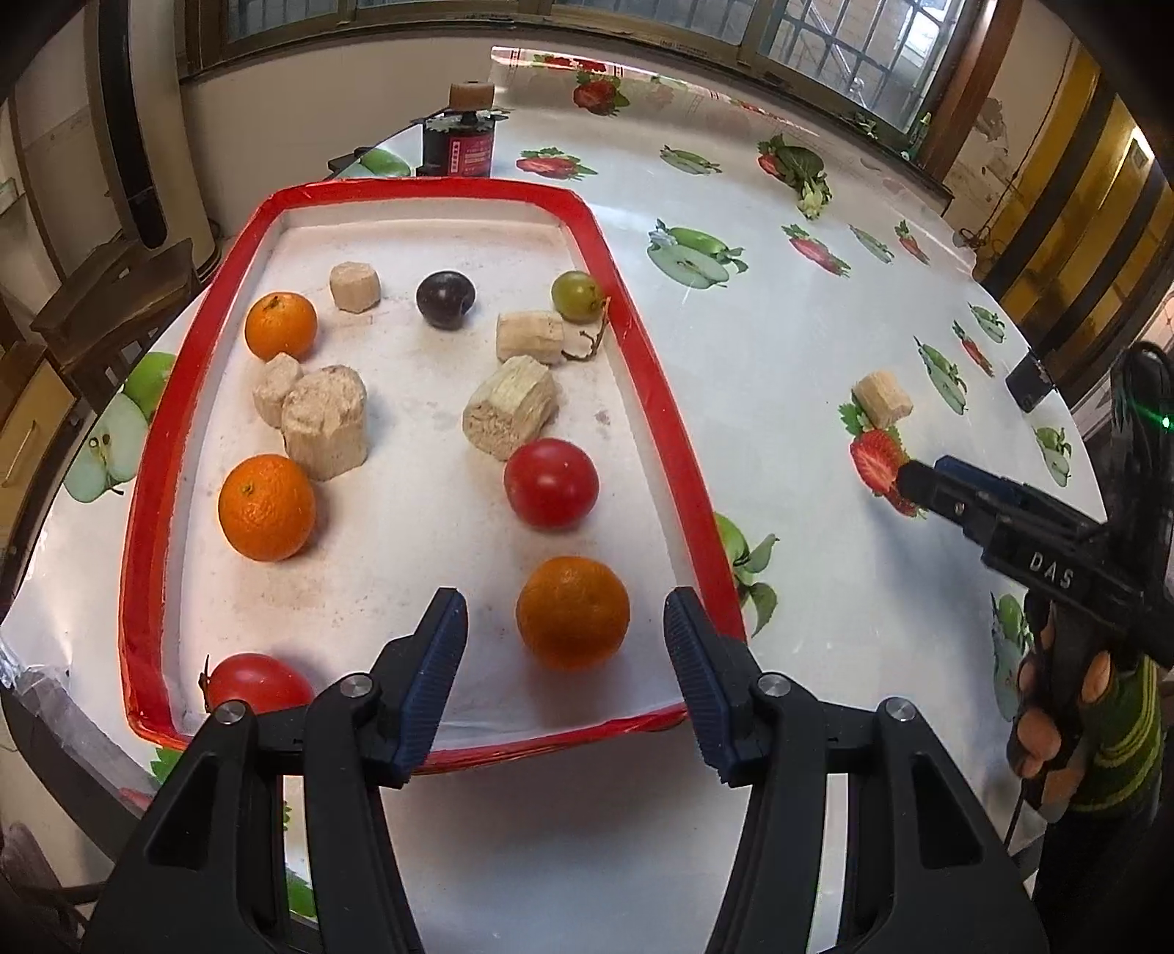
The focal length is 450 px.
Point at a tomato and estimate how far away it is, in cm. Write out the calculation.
Location: (552, 483)
Opposite edges: (530, 441), (573, 527)
Apparent size = √((573 − 530)² + (527 − 441)²) = 96 px
Actual size ≈ 3.2 cm
Depth = focal length × actual size ÷ apparent size = 450 × 3.2 ÷ 96 = 15.0 cm
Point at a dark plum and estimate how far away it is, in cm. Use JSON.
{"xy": [445, 299], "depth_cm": 19.0}
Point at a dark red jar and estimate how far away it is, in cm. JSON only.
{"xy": [460, 144], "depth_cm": 26.2}
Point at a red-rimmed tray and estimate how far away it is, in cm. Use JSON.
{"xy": [645, 382], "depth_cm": 18.8}
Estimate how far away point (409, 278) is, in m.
0.218
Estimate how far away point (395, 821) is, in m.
0.105
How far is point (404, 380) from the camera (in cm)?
18.5
